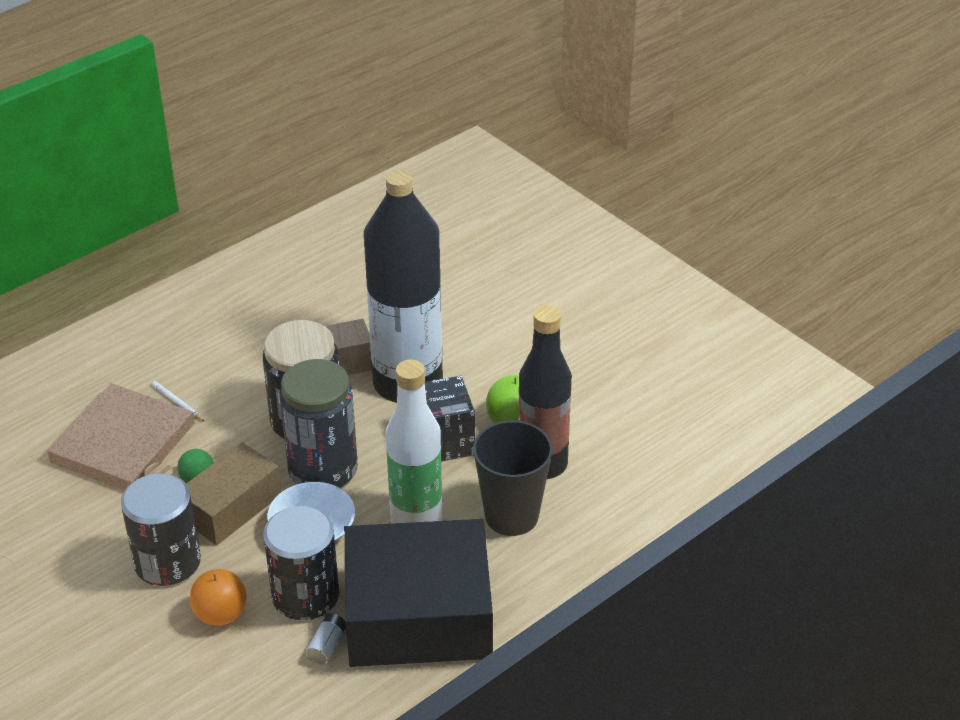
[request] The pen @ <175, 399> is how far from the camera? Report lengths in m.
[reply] 2.08m.
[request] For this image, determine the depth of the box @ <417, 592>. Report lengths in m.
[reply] 1.76m.
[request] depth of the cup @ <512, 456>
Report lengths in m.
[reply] 1.92m.
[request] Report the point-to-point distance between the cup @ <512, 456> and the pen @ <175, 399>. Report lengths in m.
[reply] 0.44m.
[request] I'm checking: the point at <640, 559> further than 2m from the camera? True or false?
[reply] False.
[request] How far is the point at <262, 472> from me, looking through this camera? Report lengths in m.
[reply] 1.92m.
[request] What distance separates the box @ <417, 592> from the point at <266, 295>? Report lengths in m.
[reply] 0.62m.
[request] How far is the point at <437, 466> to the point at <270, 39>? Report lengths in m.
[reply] 2.67m.
